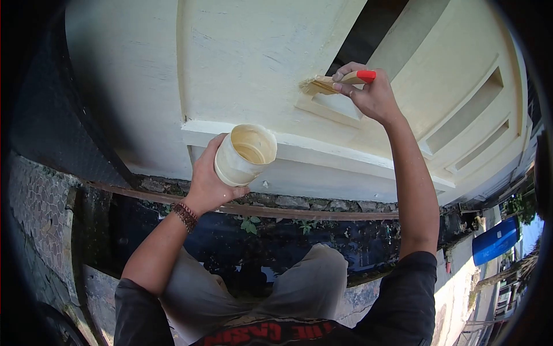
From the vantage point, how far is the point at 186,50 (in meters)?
0.248

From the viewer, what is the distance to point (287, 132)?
0.492 m

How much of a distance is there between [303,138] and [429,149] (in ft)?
1.837

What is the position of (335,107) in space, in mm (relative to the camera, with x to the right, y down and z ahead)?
(140, -163, 390)

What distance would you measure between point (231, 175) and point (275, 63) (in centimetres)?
23.4

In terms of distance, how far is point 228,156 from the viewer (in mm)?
248

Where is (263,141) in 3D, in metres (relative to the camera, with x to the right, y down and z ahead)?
(-0.026, -0.060, 0.315)

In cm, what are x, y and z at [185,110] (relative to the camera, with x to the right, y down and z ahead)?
(-24.1, -16.9, 39.4)

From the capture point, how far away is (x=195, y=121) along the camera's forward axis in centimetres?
42.6

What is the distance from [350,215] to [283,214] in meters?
0.332

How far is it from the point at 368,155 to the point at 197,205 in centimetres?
53.4

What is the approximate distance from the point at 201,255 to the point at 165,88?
830mm

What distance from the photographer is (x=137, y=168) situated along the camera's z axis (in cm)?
61.8

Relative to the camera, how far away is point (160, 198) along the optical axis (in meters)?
0.564

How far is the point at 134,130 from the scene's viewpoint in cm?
40.4

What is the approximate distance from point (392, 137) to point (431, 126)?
381mm

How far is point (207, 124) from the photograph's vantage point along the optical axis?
0.432 m

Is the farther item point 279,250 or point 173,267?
point 279,250

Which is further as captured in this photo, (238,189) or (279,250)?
(279,250)

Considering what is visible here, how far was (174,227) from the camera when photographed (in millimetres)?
237
